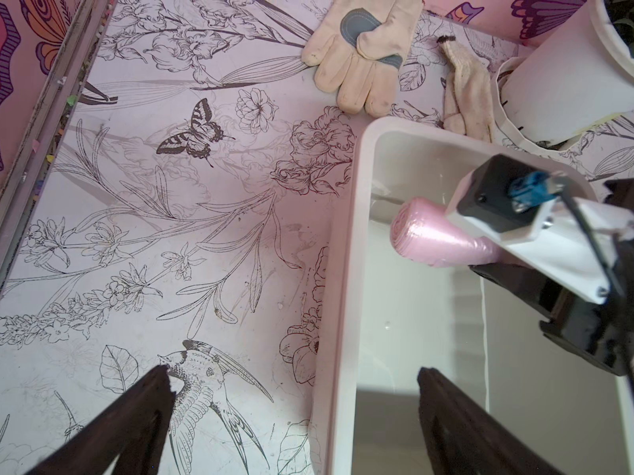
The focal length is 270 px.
> As the gripper's camera sees it, which way, up or down, to aim at the potted plant? Answer in a sentence.
To be aimed dead at the potted plant, I should move in my camera view up.
